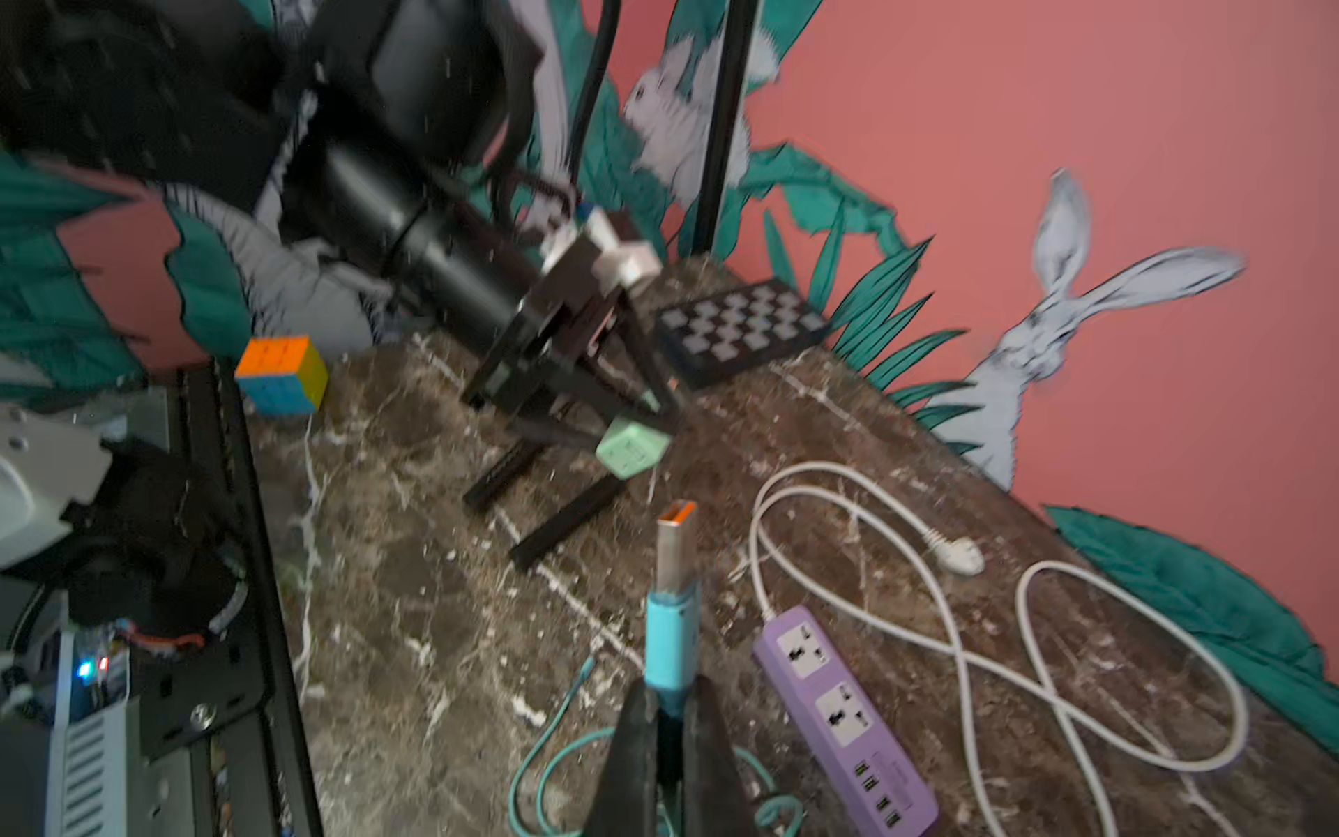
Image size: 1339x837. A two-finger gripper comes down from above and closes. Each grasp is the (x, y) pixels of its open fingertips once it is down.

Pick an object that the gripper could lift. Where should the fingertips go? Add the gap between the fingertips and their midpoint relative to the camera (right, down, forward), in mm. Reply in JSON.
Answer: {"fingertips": [[916, 554], [957, 531]], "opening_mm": 65, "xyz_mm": [294, 112, 503]}

